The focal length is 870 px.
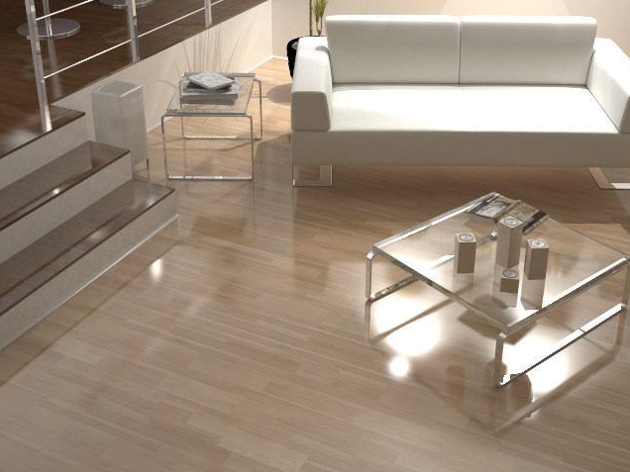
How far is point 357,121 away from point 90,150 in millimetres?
1294

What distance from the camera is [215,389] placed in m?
3.14

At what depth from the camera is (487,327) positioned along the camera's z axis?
3.44m

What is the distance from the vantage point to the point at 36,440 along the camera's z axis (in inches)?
115

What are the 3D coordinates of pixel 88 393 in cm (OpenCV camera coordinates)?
(-79, 54, 312)

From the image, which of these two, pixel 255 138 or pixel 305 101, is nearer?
pixel 305 101

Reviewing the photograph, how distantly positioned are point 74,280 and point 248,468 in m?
1.24

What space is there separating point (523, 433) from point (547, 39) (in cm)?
240

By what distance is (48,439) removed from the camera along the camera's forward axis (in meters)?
2.93

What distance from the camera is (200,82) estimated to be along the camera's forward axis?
440 centimetres

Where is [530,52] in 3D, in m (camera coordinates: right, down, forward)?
(1.16, -0.98, 4.57)

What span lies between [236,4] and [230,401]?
3535mm

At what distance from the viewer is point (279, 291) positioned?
3654 mm

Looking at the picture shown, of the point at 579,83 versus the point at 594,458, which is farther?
the point at 579,83

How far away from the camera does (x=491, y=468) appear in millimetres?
2813

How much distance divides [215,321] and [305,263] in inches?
21.4

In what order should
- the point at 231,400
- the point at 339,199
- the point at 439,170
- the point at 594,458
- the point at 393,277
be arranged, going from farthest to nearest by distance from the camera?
1. the point at 439,170
2. the point at 339,199
3. the point at 393,277
4. the point at 231,400
5. the point at 594,458

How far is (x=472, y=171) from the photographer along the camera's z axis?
15.1ft

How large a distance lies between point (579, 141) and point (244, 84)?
1772 millimetres

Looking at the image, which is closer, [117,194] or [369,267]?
[369,267]

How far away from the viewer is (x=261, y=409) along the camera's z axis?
3.05m

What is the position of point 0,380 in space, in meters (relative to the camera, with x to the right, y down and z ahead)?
(-1.12, 0.51, 3.18)

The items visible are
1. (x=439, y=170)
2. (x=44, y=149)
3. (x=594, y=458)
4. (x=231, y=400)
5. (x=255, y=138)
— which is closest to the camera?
(x=594, y=458)
